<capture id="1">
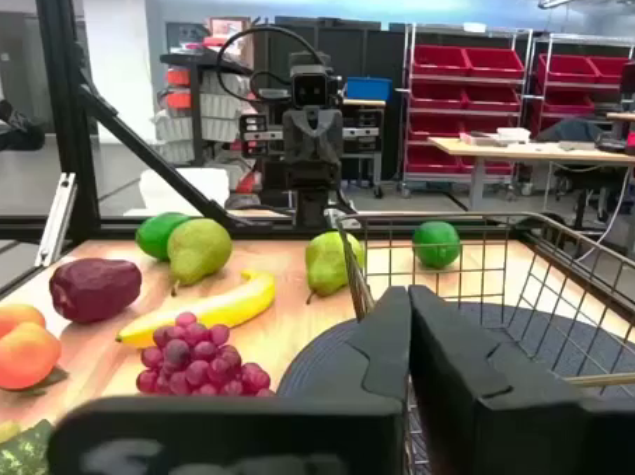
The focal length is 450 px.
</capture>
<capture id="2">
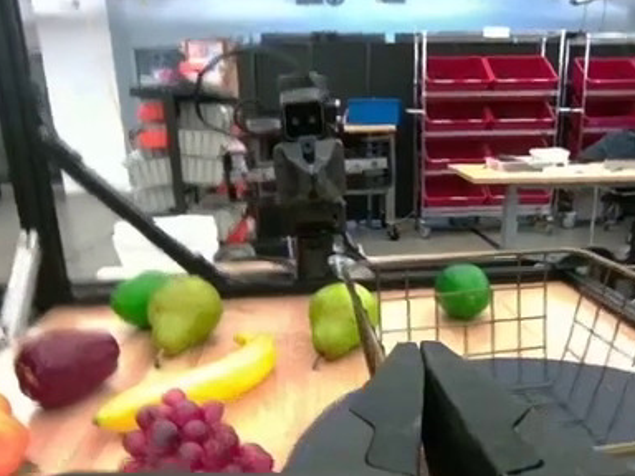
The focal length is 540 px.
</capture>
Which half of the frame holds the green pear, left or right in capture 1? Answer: left
